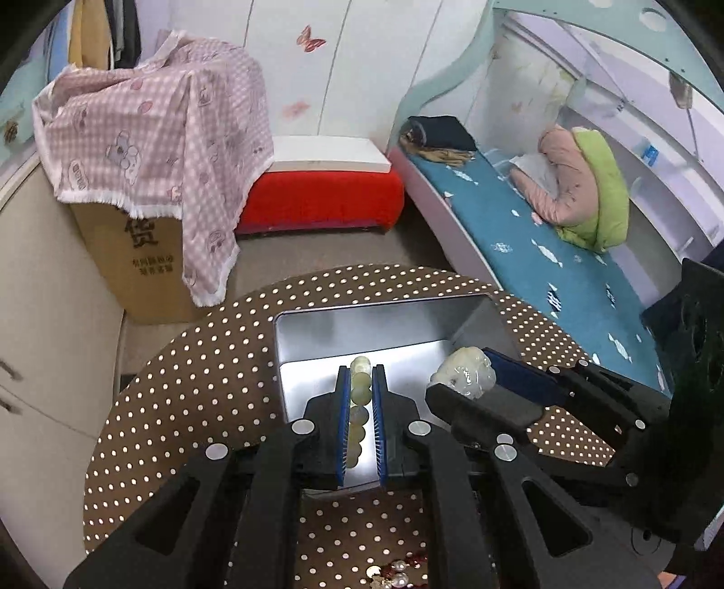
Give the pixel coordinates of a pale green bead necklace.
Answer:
(359, 408)

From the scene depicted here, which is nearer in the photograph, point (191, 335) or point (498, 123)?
point (191, 335)

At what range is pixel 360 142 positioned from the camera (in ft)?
4.034

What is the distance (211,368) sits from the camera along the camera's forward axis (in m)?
0.177

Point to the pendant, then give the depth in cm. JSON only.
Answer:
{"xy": [466, 373], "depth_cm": 14.0}

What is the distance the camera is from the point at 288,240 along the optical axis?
125.1 centimetres

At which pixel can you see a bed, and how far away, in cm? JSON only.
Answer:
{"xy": [543, 254], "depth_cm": 93.2}

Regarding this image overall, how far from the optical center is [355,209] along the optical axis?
4.013 feet

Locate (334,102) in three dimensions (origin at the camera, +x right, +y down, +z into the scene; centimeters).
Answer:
(-14.0, -95.3, 107.0)

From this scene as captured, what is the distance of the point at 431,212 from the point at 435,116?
0.651 metres

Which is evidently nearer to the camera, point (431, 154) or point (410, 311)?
point (410, 311)

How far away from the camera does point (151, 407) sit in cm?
14.6

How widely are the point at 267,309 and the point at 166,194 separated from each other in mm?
470

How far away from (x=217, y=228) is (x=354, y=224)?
81.6 cm

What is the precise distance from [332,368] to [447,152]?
1276 mm

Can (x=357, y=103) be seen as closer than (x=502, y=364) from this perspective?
No

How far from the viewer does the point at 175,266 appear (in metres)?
0.693

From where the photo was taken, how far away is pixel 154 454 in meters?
0.128

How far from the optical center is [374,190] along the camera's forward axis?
1168 millimetres

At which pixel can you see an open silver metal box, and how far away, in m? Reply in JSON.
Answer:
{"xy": [385, 331], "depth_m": 0.184}

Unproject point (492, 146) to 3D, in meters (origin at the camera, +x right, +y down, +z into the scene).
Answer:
(0.817, -1.007, 1.443)
